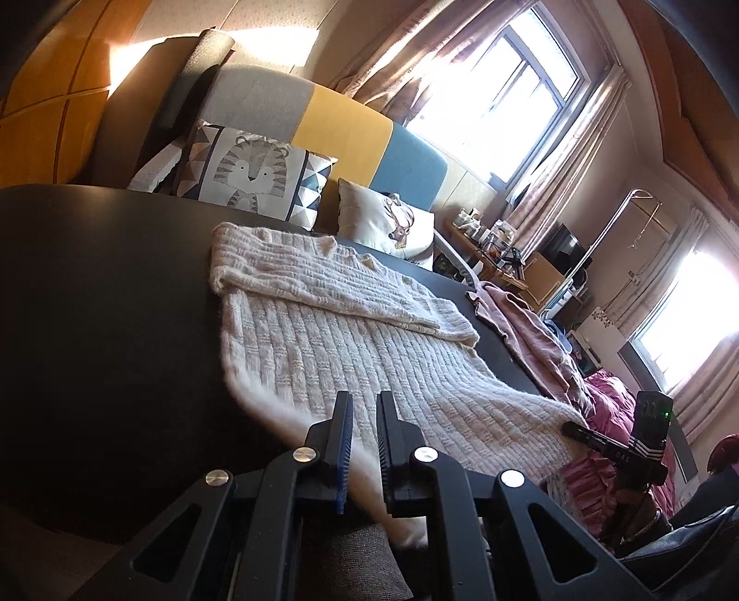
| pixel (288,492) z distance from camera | 2.5in. |
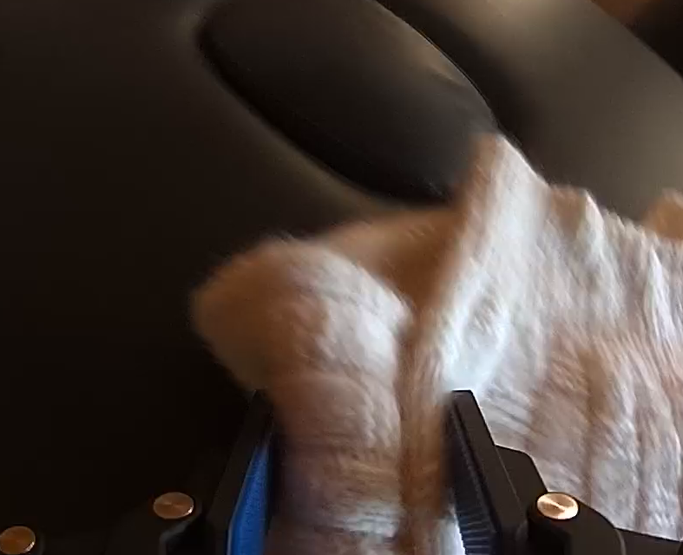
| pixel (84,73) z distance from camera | 6.9in. |
